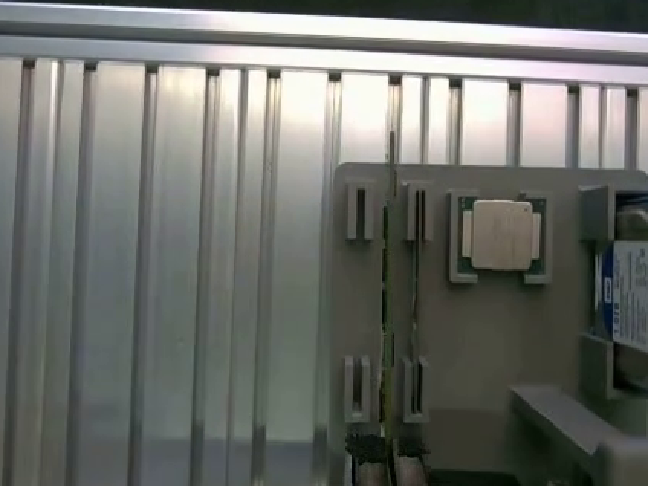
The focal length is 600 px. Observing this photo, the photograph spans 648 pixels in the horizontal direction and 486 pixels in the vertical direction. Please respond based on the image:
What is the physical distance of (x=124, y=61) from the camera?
15.61 inches

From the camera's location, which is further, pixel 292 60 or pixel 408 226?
pixel 292 60

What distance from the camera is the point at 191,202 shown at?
394 millimetres

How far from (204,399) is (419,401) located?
138mm

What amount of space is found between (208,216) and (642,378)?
0.276 m

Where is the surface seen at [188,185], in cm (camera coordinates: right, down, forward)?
(-8.7, -3.7, 39.4)

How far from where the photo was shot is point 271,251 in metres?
0.394

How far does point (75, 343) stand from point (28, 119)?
149 mm

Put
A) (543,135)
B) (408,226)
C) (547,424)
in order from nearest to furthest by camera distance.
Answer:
(547,424) < (408,226) < (543,135)

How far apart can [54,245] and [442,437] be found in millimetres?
278

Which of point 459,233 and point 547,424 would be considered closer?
point 547,424

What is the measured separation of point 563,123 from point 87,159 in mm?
314

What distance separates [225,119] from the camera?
394 mm

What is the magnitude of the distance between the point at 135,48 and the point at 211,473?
0.918ft

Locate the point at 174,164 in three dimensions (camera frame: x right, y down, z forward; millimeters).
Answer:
(-96, -51, 395)

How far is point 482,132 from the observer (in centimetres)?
39.1

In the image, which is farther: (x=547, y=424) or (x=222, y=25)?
(x=222, y=25)

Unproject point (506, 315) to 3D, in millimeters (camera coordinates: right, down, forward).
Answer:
(118, 47, 382)

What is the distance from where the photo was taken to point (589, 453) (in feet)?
0.873

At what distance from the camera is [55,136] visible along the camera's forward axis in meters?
0.397

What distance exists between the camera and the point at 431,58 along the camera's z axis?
39.2 centimetres

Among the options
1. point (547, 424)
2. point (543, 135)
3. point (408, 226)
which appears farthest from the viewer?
point (543, 135)

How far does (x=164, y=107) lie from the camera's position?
1.296 feet
